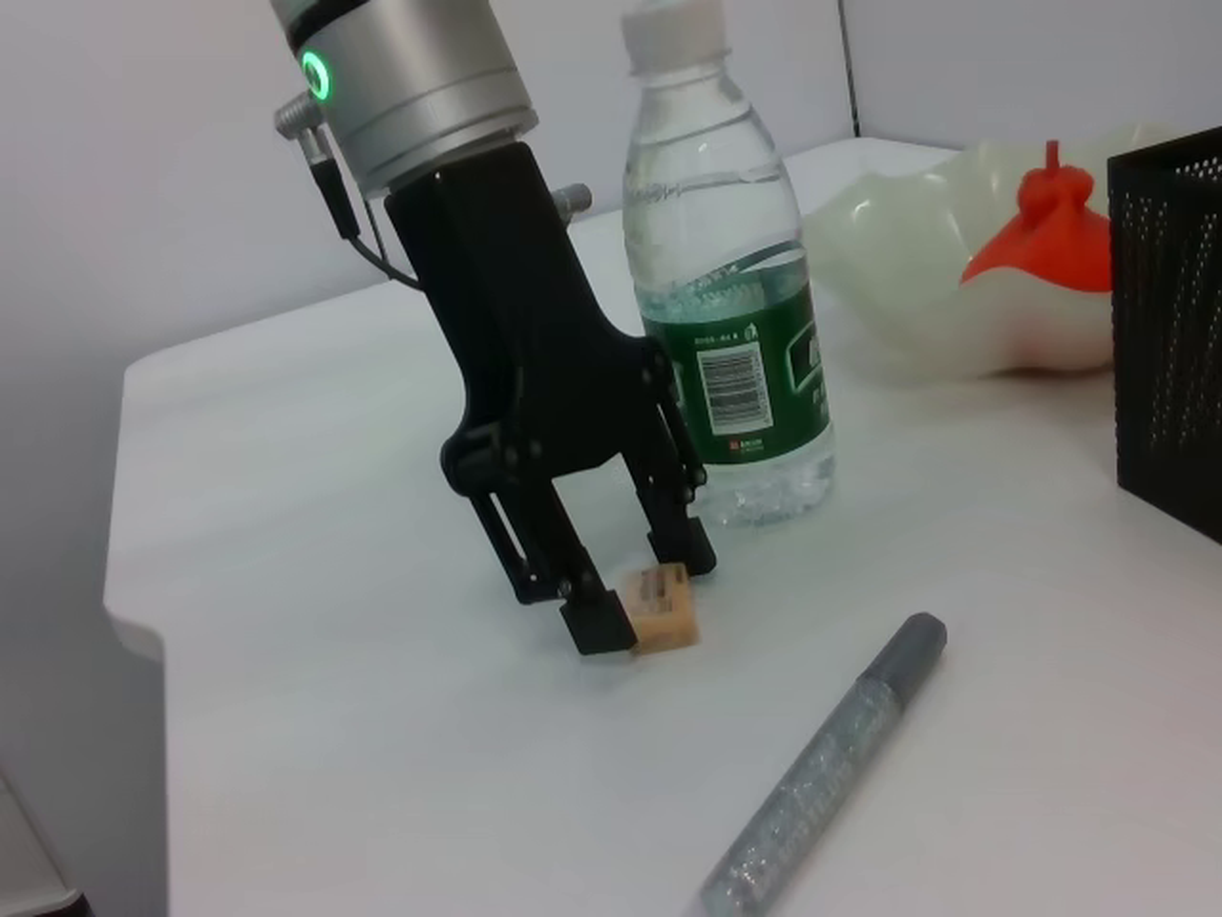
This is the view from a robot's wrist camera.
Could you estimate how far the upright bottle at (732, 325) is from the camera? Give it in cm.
Close to 37.7 cm.
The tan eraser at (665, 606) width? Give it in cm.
Around 2.1 cm across.
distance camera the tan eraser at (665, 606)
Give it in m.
Looks like 0.359 m.
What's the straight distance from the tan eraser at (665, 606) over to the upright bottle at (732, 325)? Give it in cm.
Straight line: 9.4 cm.
